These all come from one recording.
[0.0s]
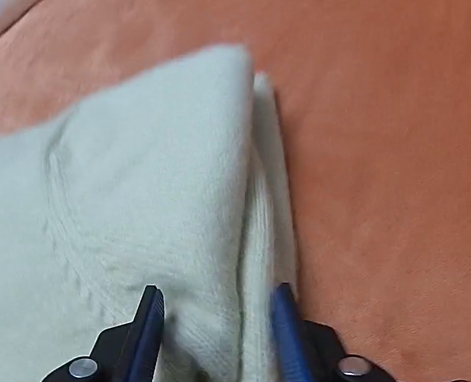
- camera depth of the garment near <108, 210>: 16.1 cm
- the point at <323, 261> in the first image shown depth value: 17.6 cm
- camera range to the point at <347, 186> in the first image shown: 18.9 cm
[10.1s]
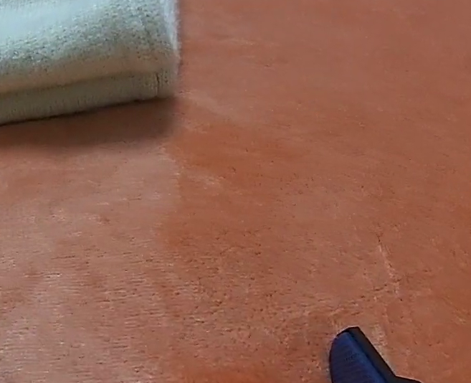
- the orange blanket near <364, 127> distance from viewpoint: 18.5 cm
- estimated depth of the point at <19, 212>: 13.5 cm
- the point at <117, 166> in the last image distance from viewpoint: 15.4 cm
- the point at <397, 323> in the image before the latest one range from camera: 14.6 cm
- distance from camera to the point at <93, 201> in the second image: 14.1 cm
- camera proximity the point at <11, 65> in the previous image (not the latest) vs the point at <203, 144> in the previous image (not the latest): the point at <203, 144> in the previous image (not the latest)
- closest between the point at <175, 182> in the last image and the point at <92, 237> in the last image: the point at <92, 237> in the last image
